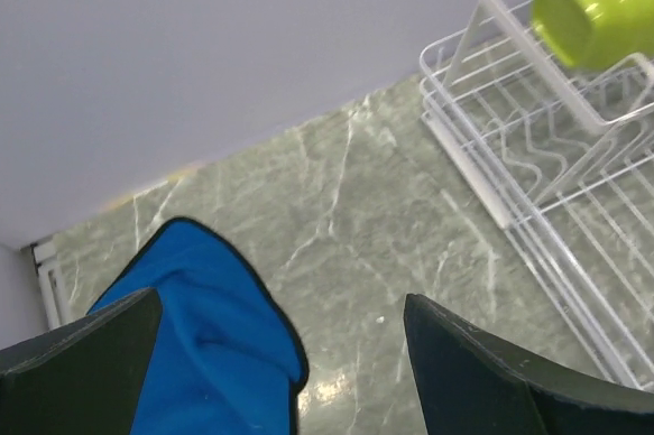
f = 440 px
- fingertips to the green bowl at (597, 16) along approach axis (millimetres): 207
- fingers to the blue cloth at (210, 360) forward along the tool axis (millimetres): 113
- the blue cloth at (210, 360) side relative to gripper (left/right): left
